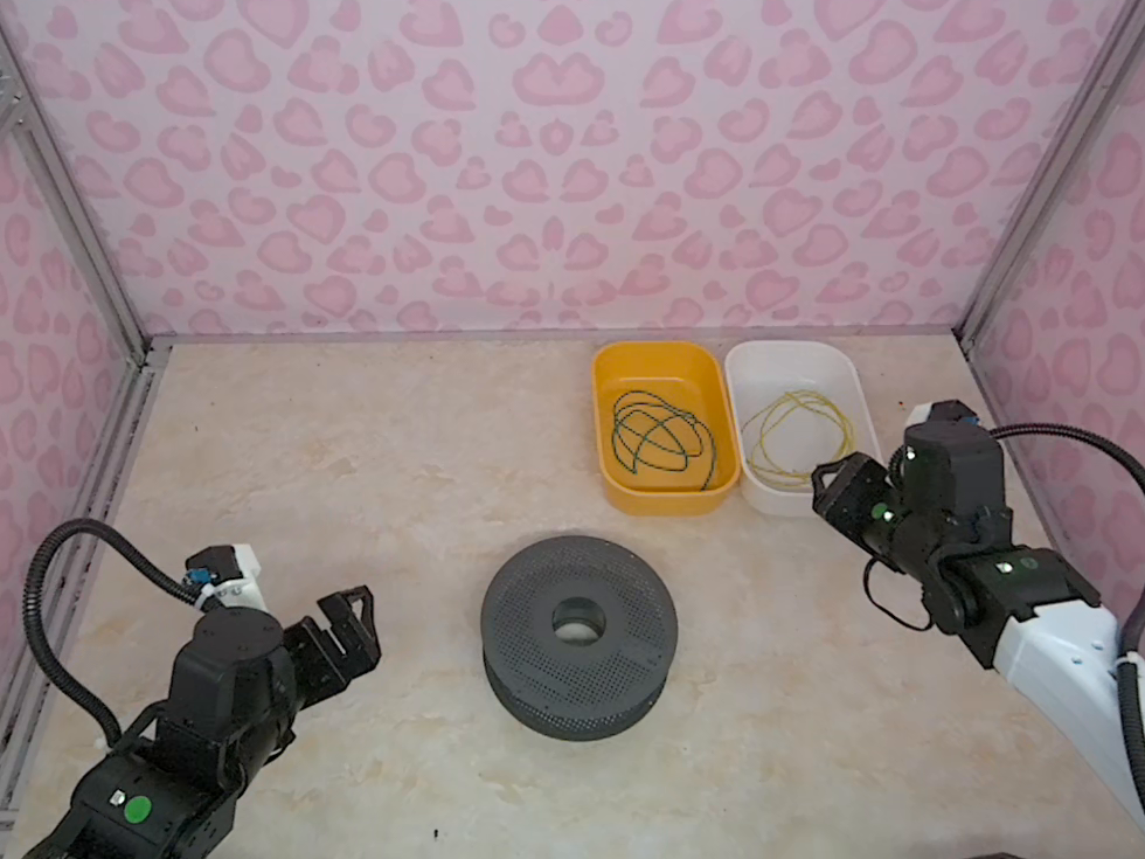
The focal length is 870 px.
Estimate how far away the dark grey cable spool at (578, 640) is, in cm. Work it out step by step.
Edges: (477, 640), (680, 640)
Physical span ≈ 20.3 cm
Span in the image = 680 - 477 = 203 px
Depth = focal length × physical span / span in the image = 870 × 20.3 / 203 = 87.0 cm
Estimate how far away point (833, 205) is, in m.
1.113
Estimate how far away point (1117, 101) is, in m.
0.963
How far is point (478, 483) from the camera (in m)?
1.078
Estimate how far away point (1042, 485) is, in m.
1.124
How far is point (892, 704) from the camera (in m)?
0.899
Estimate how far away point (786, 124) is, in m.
1.023
